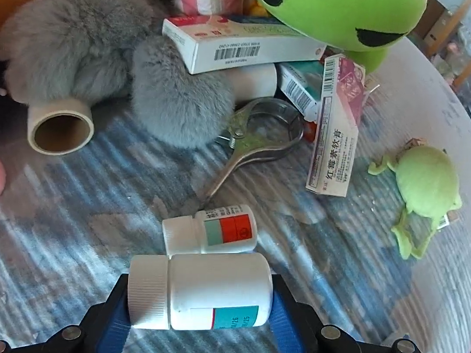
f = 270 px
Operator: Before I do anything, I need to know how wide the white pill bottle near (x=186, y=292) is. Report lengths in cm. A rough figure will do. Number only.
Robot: 3
